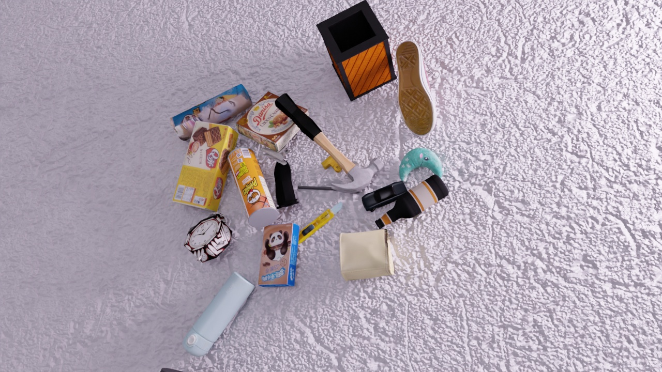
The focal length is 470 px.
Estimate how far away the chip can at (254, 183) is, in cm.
121.0
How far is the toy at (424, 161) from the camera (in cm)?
116.2
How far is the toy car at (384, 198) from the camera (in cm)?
115.2
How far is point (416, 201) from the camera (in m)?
1.08
